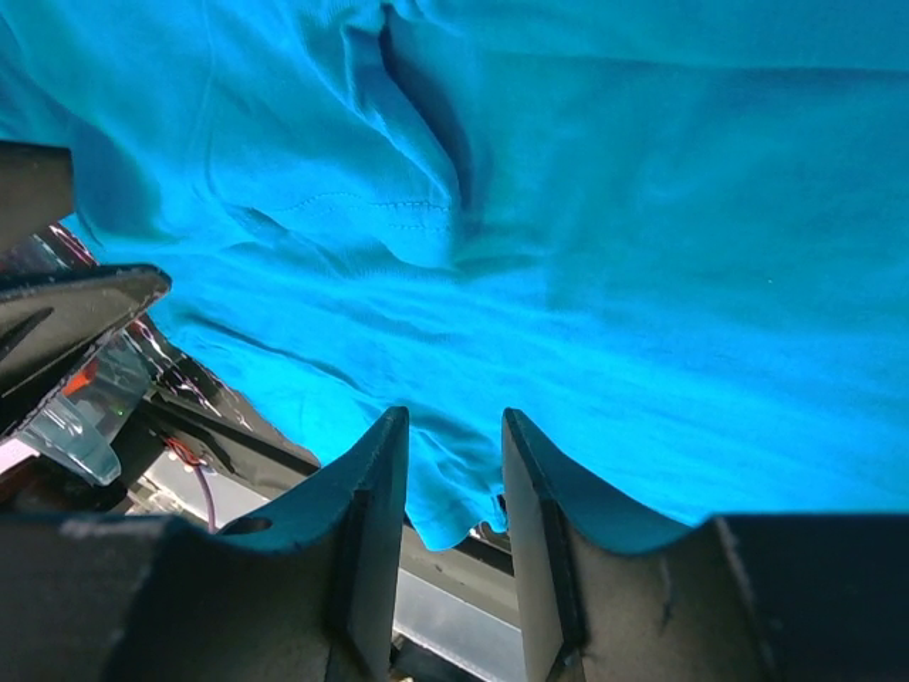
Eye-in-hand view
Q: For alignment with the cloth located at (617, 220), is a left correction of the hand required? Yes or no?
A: no
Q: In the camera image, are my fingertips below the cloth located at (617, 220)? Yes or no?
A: Yes.
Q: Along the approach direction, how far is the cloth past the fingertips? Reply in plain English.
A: Roughly 0.024 meters.
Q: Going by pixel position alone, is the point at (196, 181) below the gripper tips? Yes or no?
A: No.
